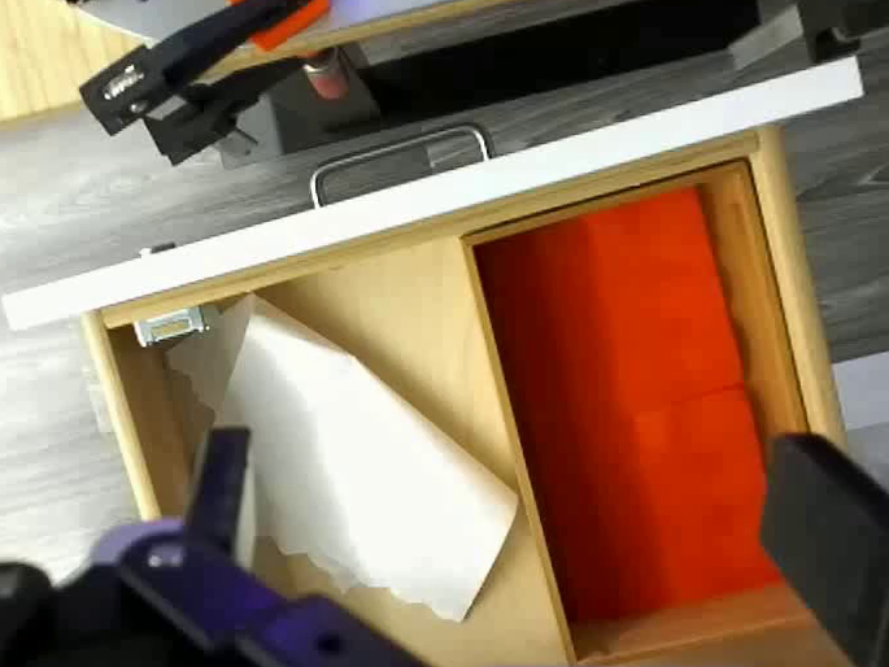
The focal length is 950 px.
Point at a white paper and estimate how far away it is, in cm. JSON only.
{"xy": [354, 474], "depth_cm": 60.3}
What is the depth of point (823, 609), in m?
0.142
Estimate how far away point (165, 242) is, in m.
1.382
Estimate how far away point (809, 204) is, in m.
1.269
